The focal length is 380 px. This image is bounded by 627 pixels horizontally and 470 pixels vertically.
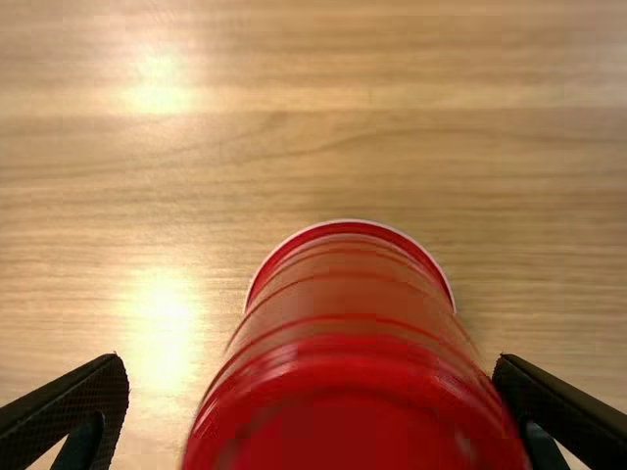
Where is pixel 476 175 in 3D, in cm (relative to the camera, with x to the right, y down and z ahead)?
(7.4, -2.7, 16.4)

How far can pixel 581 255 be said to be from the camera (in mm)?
163

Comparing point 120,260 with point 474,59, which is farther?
point 120,260

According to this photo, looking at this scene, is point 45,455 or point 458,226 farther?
point 45,455

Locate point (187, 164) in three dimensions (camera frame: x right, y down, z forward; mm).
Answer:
(-56, -33, 176)

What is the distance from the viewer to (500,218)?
165mm

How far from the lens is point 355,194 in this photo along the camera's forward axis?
0.17 meters

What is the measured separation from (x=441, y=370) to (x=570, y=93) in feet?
0.51

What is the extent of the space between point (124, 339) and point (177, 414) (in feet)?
0.15

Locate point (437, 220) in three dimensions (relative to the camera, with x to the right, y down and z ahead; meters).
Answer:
(0.057, -0.007, 0.167)

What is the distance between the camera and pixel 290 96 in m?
0.17

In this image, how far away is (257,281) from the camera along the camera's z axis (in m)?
0.18

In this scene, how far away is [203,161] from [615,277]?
0.19m

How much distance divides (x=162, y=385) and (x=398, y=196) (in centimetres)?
14.5

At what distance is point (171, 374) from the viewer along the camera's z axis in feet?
0.61

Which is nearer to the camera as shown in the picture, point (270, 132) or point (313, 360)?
point (313, 360)

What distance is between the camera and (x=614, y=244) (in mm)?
161

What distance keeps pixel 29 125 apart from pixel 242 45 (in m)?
0.11

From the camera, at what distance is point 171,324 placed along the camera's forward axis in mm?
183

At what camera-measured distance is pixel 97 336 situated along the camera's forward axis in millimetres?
187

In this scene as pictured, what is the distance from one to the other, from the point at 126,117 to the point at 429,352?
172mm

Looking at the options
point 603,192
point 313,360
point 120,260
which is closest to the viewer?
point 313,360

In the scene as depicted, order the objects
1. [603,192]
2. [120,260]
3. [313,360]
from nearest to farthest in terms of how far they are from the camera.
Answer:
[313,360] → [603,192] → [120,260]
